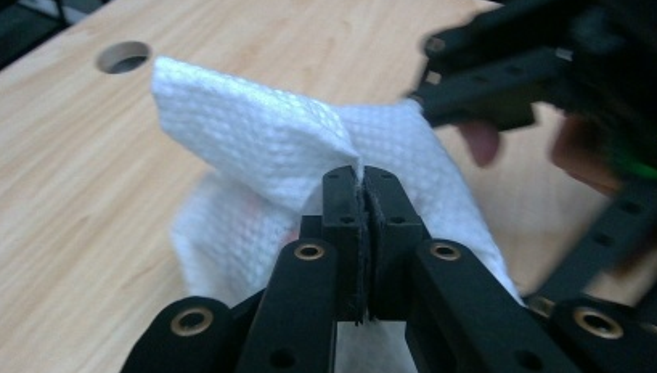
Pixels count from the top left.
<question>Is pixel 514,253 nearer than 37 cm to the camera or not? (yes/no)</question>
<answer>yes</answer>
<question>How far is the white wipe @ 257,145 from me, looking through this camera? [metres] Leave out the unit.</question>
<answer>0.107</answer>
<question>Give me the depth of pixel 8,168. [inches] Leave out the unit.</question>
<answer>10.0</answer>
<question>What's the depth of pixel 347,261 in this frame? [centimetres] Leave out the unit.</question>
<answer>7.7</answer>
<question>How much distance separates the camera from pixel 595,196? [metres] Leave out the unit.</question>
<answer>0.238</answer>
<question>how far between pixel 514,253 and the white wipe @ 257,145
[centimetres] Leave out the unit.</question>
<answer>18.3</answer>
